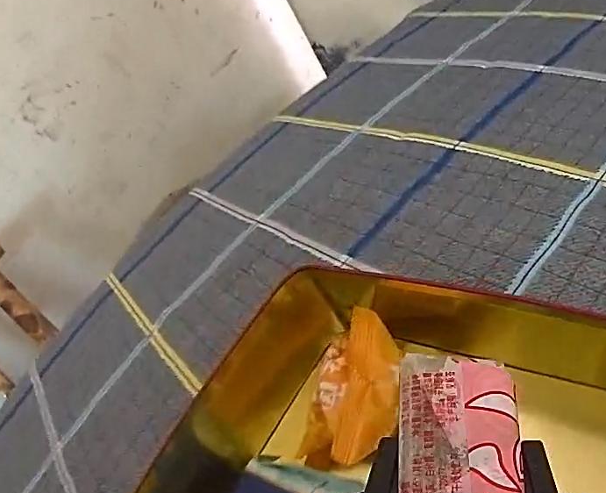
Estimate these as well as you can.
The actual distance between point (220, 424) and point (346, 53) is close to 86.9 centimeters.
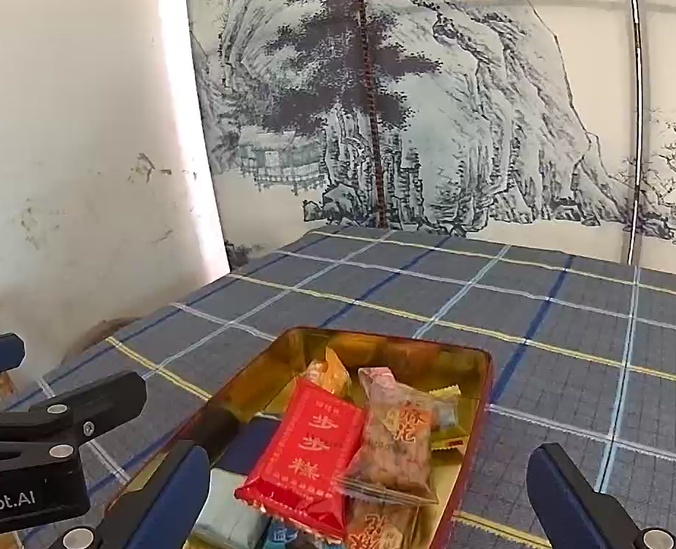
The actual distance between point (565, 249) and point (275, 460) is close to 69.6 centimeters.
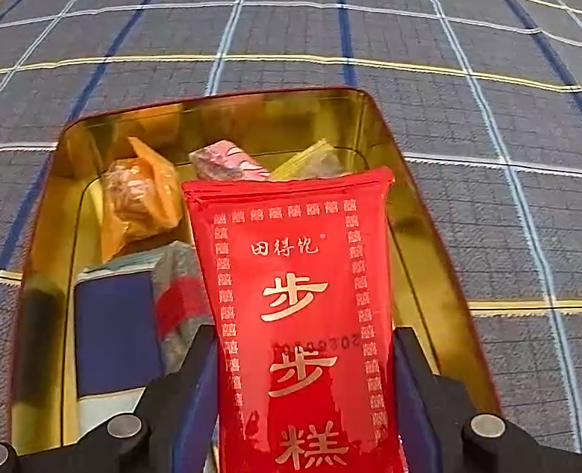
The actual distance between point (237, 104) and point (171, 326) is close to 13.0 centimeters.
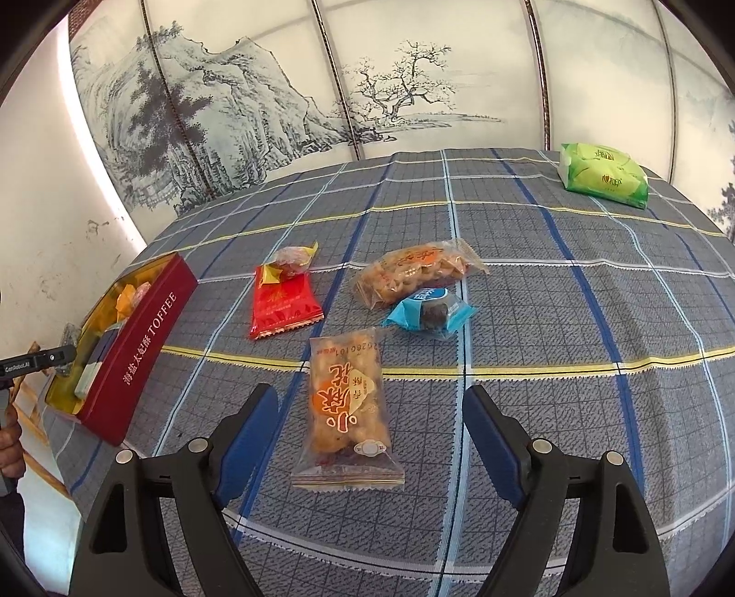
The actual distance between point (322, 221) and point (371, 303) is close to 19.0 centimeters.
